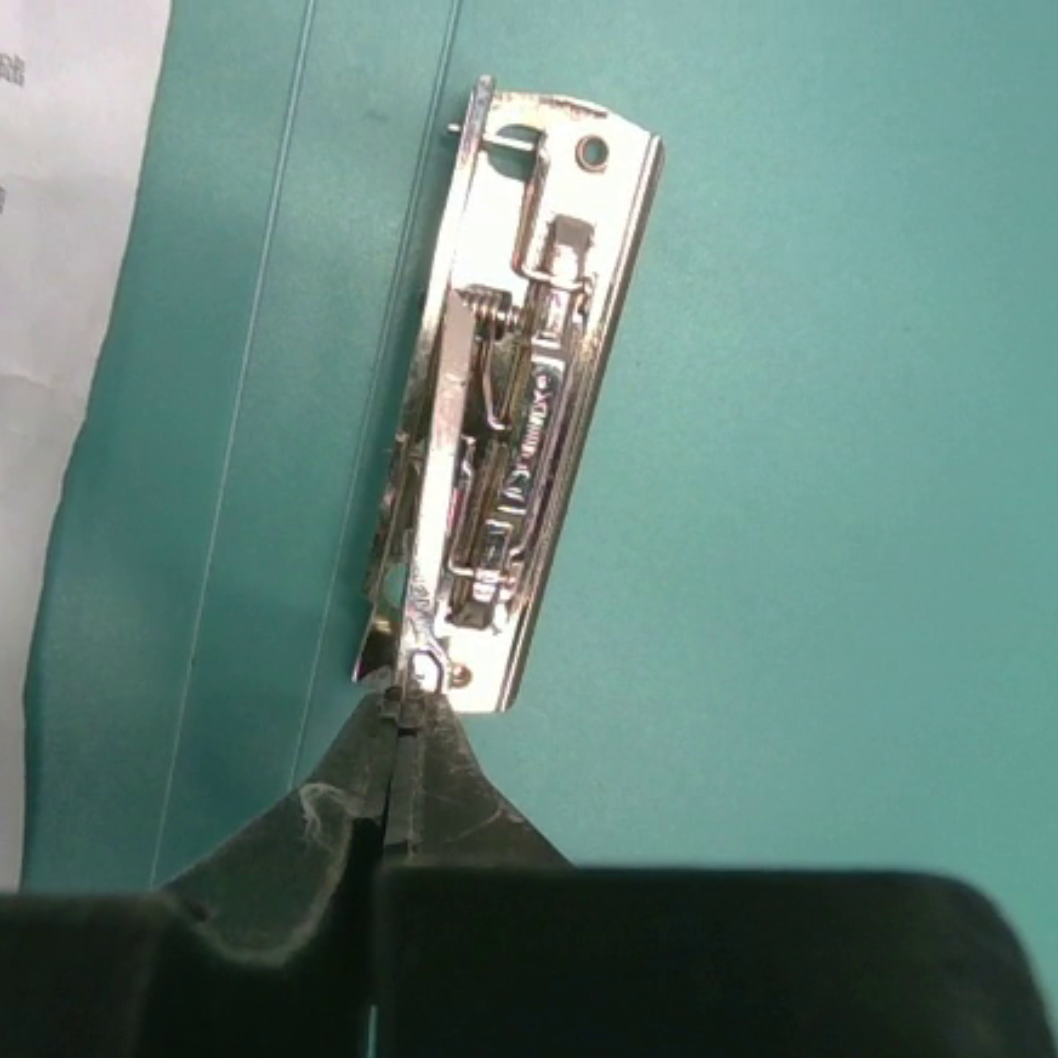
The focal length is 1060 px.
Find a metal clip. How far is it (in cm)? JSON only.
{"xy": [510, 413], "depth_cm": 16.2}
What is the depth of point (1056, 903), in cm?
22.3
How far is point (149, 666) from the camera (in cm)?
17.2
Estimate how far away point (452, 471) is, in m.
0.16
